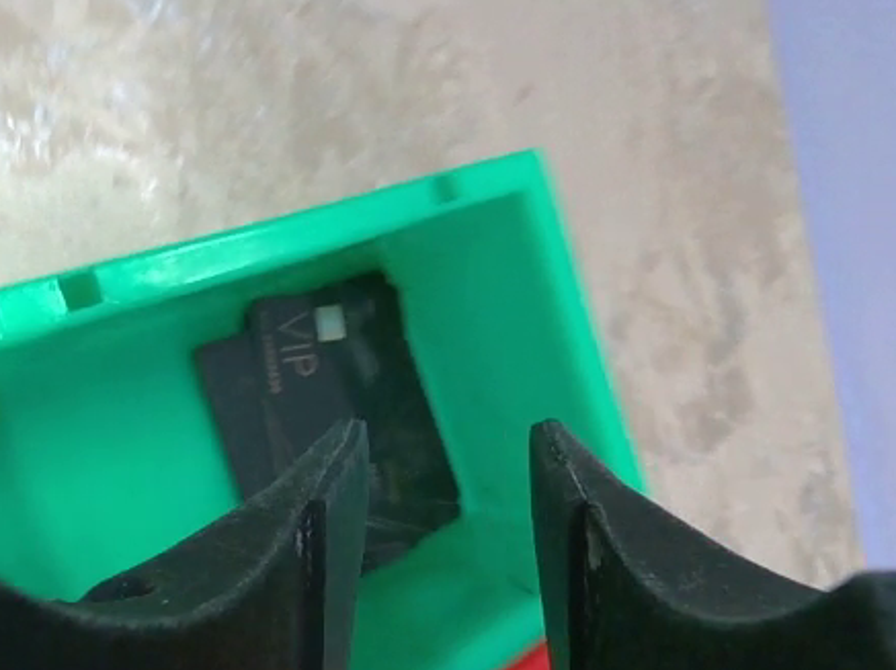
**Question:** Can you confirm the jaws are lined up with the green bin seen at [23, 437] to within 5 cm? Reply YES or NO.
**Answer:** NO

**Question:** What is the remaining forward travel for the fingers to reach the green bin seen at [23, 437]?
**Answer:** The green bin seen at [23, 437]: 3.2 cm.

